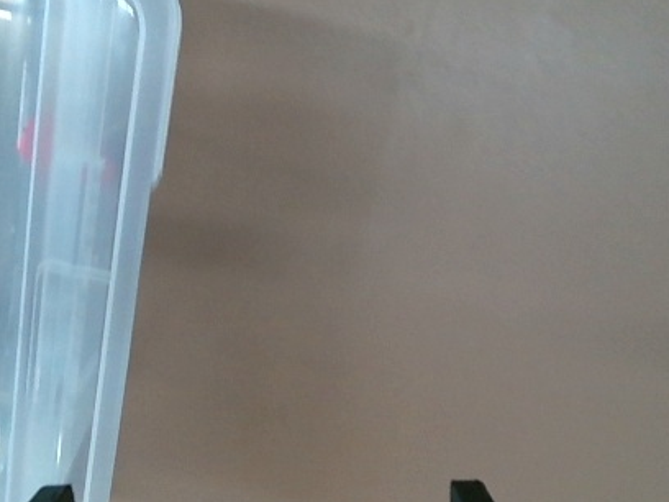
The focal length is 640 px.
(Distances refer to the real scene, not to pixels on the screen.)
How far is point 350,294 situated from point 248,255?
8.5 cm

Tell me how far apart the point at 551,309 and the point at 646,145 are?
0.453ft

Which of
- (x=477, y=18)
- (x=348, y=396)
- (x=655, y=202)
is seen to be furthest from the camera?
(x=348, y=396)

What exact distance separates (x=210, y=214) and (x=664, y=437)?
41.2cm

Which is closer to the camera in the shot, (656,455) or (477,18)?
(477,18)

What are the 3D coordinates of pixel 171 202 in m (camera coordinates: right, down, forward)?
(-0.125, -0.037, 0.480)

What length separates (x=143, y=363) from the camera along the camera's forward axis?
0.515m

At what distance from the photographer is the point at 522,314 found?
0.502 m

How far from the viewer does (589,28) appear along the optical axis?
446 millimetres

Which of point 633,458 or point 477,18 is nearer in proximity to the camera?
point 477,18

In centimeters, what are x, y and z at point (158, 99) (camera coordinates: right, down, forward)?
(-8.0, -6.9, 28.5)

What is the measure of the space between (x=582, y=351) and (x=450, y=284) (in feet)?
0.398

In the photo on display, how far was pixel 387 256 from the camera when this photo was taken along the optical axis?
0.490m

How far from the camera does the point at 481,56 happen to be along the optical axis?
1.481ft

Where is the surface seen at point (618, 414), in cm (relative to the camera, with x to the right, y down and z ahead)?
(23.2, 13.3, 52.4)

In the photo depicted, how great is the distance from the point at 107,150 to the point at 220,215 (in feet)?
0.617

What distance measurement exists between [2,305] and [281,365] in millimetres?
237

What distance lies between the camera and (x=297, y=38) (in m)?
0.448

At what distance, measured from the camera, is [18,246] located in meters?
0.319

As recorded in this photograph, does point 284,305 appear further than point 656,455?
No

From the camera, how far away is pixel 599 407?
522 millimetres

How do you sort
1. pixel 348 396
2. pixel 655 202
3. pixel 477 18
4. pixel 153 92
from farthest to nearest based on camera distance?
1. pixel 348 396
2. pixel 655 202
3. pixel 477 18
4. pixel 153 92

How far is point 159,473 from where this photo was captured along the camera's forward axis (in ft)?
1.779
